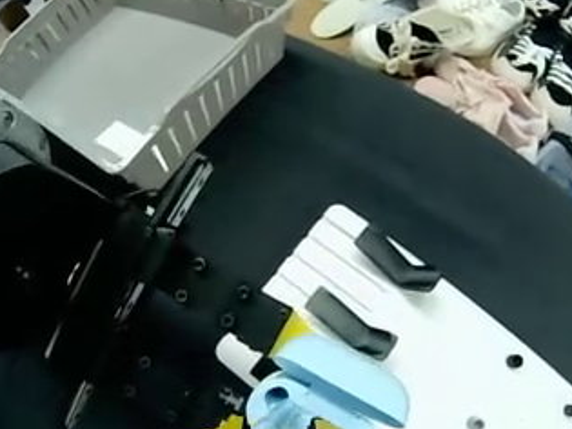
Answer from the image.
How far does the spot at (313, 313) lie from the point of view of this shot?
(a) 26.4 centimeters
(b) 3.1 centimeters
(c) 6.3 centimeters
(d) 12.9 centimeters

(a)

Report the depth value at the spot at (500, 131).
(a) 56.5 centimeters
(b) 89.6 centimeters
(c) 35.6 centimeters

(a)

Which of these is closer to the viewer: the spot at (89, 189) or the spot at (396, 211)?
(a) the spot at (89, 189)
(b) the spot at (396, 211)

(a)

